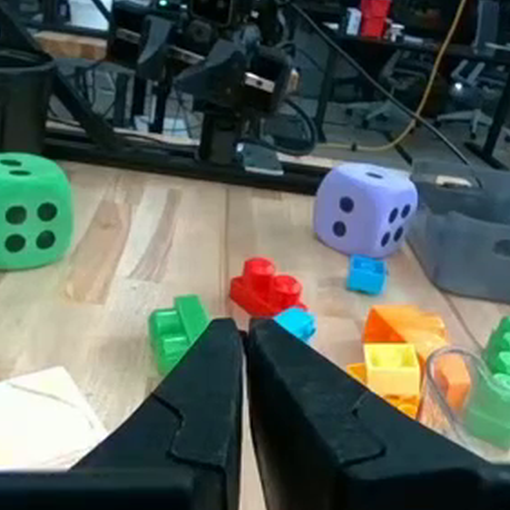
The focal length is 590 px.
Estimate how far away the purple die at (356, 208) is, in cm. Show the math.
Physical span ≈ 9.7 cm
Opposite edges: (317, 201), (409, 219)
Span in pixels = √((409 − 317)² + (219 − 201)²) = 94 px
Distance from the camera = focal length × physical span ÷ span in pixels = 590 × 9.7 ÷ 94 = 60.9 cm
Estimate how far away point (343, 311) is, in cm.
52.1
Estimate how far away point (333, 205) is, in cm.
62.5
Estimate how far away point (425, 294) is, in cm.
56.6
